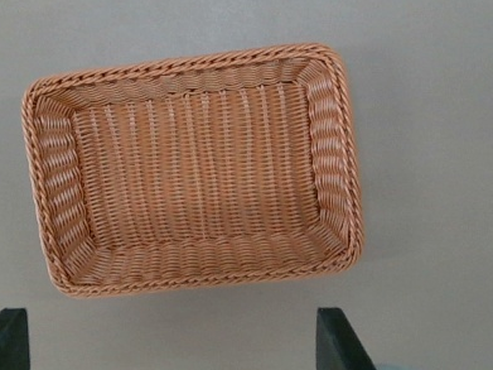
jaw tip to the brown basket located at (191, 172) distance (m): 0.411
